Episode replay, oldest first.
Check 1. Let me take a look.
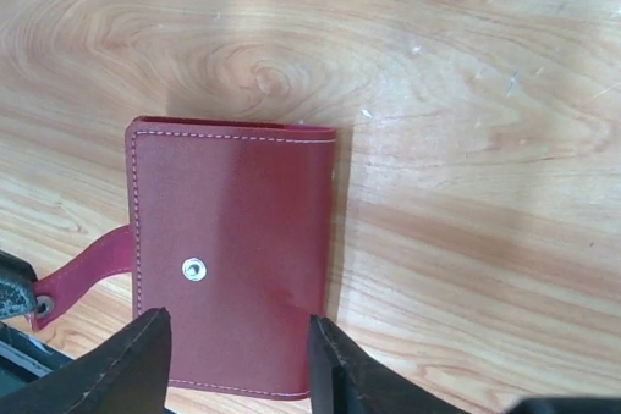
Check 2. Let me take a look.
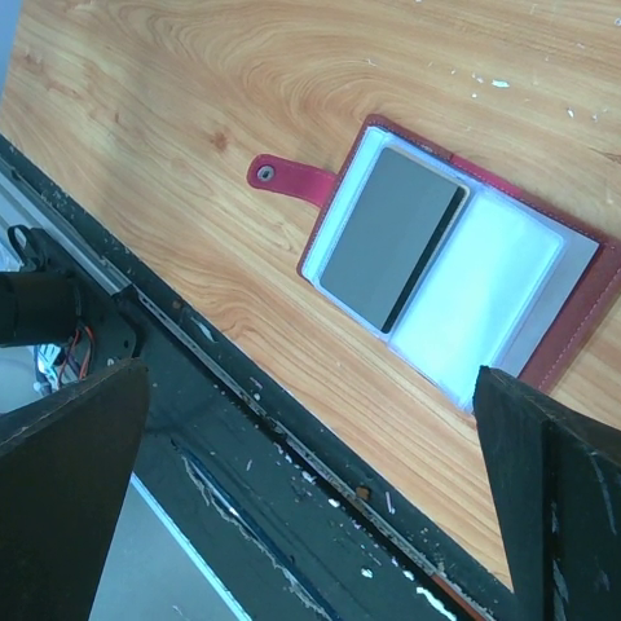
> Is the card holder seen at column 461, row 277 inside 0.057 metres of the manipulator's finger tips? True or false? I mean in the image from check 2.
false
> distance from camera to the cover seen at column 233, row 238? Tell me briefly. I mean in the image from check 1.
Around 0.190 metres.
